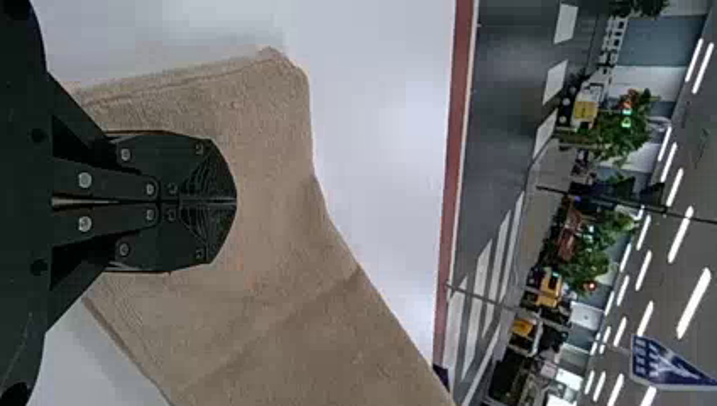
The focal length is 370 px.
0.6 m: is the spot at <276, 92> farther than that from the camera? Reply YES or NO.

NO

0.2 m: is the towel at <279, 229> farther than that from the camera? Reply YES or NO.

YES

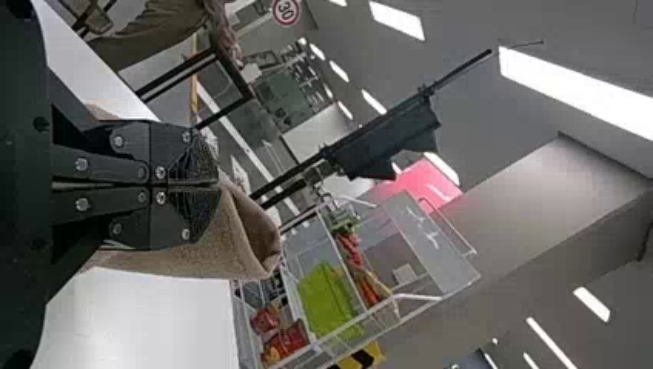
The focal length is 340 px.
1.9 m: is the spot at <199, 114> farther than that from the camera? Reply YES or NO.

YES

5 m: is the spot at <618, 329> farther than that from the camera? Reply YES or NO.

NO

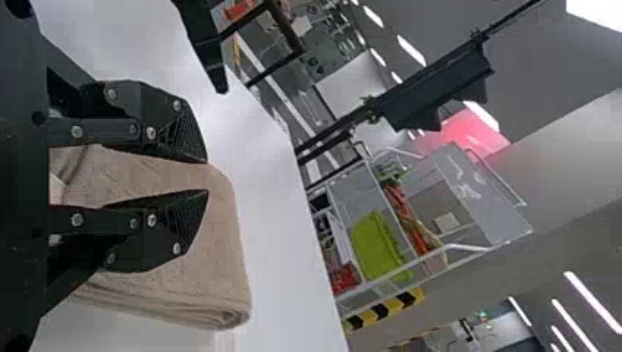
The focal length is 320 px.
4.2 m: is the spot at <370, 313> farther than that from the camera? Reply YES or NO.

NO

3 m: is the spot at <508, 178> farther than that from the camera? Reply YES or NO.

NO

